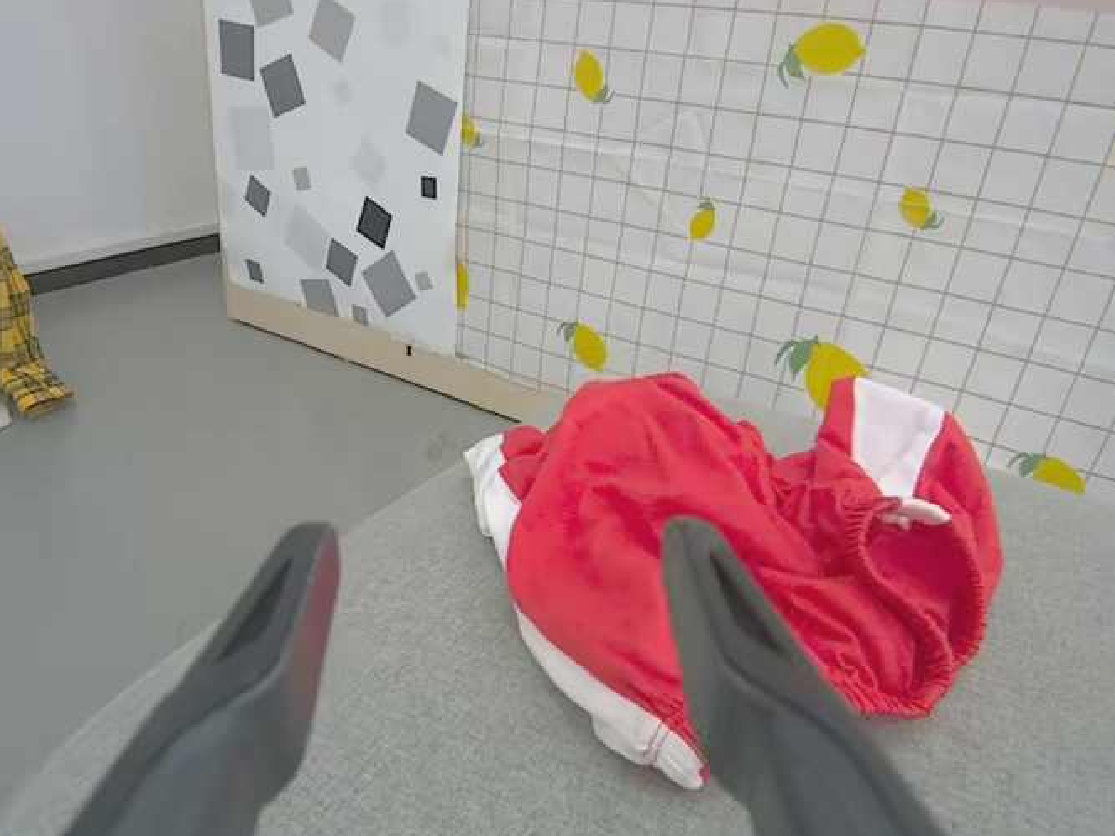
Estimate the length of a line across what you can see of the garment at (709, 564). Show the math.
True size: about 20.8 cm
Opposite edges: (519, 625), (982, 478)
Apparent size = sqrt((982 - 519)^2 + (625 - 478)^2) = 486 px
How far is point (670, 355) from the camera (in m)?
1.09
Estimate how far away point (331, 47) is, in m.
1.22
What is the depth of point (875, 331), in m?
0.94
